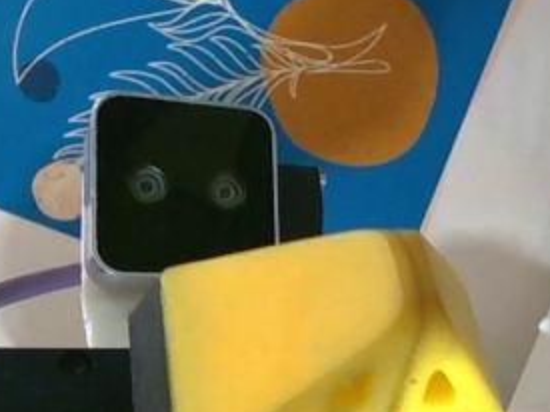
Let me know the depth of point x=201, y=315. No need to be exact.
11 cm

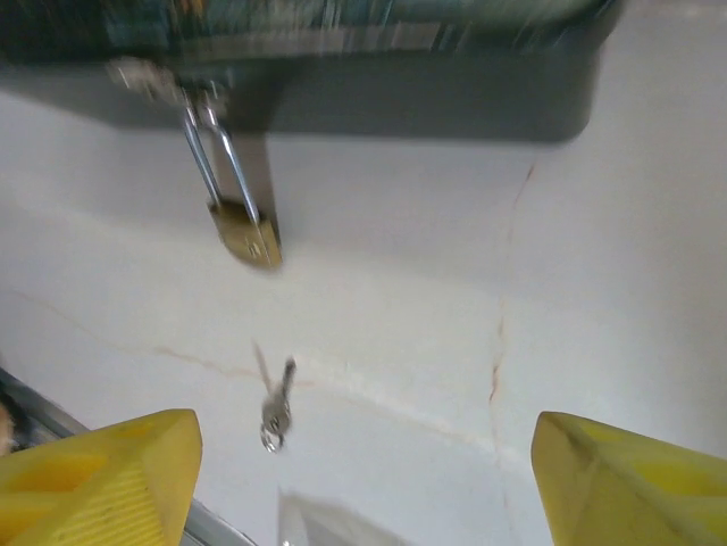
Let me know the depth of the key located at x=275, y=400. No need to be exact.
20 cm

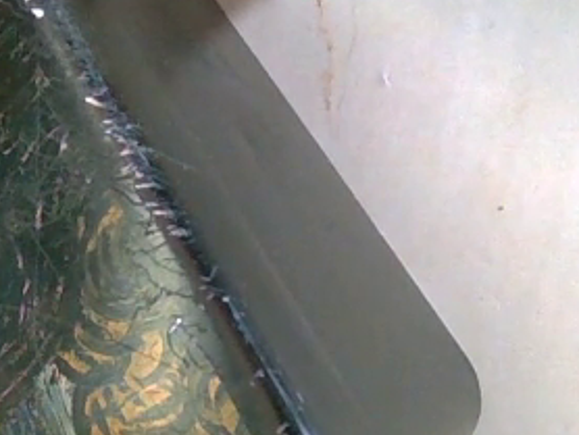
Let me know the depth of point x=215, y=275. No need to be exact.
8 cm

